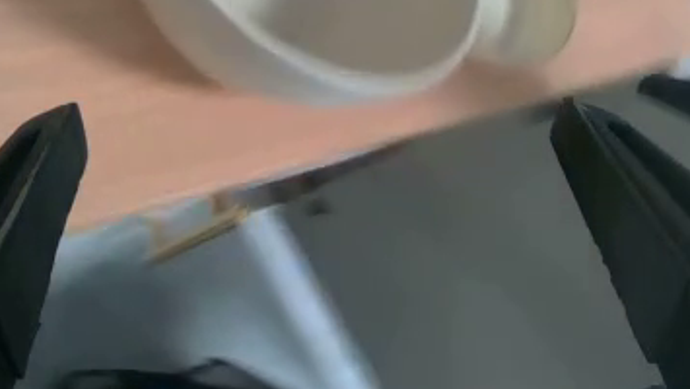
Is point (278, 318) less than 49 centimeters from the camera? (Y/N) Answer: N
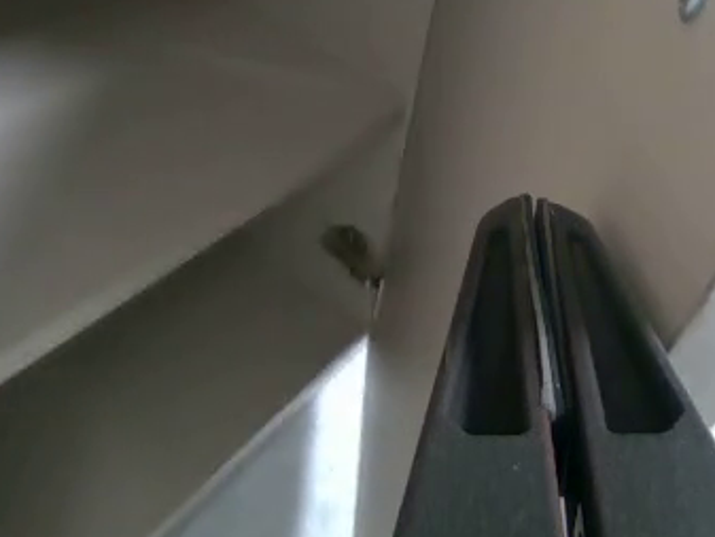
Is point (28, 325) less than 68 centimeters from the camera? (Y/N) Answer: Y
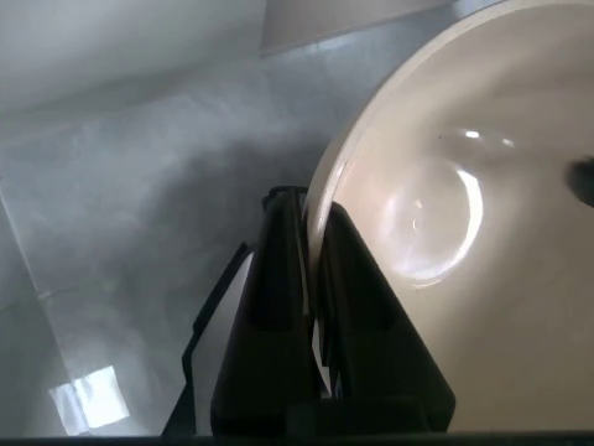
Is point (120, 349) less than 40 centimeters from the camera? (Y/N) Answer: N
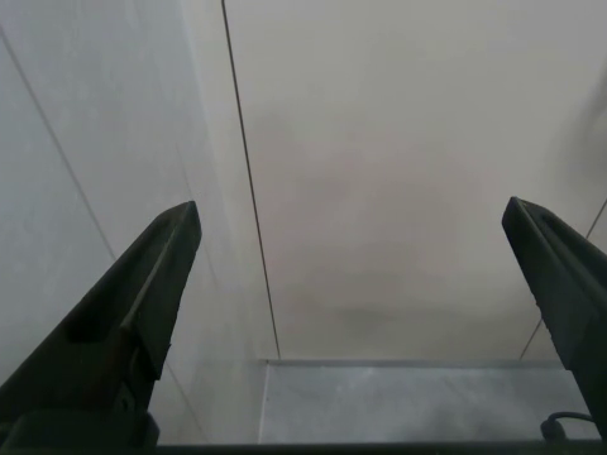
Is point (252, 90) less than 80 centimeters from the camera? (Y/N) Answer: Y
